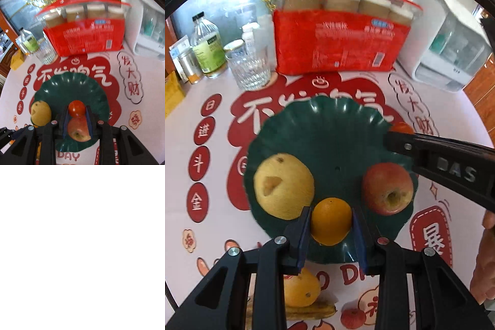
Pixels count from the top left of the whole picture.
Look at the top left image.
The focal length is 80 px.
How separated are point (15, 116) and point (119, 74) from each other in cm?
46.6

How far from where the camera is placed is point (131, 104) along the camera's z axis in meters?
0.196

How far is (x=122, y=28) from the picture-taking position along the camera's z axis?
19.3cm

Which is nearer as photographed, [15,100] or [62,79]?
[62,79]

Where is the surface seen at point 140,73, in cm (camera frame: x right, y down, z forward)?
(22.0, -3.6, 23.4)

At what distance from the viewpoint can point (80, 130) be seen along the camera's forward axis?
0.444 feet

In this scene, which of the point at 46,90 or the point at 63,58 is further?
the point at 63,58

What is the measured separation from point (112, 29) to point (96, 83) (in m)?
0.190

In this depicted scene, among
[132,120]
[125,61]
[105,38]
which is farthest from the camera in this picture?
[125,61]

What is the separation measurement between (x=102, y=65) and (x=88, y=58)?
2.53 inches

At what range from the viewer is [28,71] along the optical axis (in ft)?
1.086

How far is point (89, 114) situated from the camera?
93 mm

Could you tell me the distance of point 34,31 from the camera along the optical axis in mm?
329

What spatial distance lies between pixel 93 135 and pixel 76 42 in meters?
0.269

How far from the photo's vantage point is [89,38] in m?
0.234

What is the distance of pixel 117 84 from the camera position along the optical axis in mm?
233

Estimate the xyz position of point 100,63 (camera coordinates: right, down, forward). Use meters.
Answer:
(0.067, -0.069, 0.277)
